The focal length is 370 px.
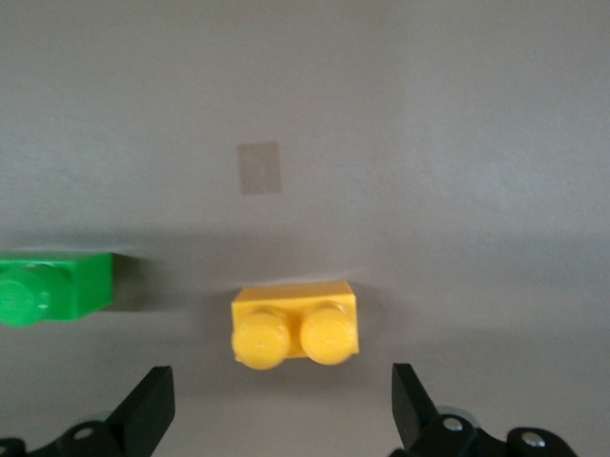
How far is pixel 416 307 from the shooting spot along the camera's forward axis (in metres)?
0.222

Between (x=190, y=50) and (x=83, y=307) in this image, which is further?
(x=190, y=50)

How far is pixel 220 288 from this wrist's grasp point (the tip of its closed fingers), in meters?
0.074

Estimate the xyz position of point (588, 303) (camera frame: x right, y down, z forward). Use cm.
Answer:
(17.3, 4.4, 22.5)

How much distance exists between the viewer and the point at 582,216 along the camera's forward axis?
0.731 ft

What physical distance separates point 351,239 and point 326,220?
1.9 cm

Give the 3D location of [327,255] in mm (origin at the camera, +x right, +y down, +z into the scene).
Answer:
(11, 14, 219)

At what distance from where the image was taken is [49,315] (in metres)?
0.172

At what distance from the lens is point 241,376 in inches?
8.70

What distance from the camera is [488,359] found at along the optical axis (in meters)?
0.225

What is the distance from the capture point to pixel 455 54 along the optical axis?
21.5 centimetres

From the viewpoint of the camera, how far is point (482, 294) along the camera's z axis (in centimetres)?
22.3

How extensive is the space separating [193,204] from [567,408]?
26.2 centimetres

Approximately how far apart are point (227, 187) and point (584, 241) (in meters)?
0.219

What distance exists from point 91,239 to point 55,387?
0.091m

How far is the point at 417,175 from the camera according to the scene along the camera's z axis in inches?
8.59

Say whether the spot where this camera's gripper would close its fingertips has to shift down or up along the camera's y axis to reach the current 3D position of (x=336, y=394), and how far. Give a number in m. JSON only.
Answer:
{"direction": "down", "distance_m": 0.036}

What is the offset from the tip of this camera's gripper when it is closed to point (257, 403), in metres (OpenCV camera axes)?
(-0.020, 0.041, 0.058)

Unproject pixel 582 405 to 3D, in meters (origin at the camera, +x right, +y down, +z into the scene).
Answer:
(0.171, 0.108, 0.228)

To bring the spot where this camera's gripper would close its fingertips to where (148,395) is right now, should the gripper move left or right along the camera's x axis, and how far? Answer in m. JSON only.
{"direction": "left", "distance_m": 0.045}

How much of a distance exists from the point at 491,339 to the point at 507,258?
1.99 inches

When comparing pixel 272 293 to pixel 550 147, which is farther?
pixel 550 147

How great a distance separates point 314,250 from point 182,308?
85 mm

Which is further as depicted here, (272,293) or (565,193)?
(565,193)

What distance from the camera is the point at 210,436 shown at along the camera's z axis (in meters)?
0.222
